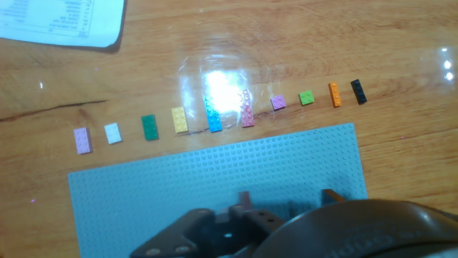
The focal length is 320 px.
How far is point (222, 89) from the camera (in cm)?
43.5
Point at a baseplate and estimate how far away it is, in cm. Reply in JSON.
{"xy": [134, 196], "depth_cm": 42.6}
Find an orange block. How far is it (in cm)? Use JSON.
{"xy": [333, 85], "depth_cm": 42.7}
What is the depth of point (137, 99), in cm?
43.3
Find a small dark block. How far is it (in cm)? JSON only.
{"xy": [356, 86], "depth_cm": 42.8}
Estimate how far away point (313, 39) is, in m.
0.44
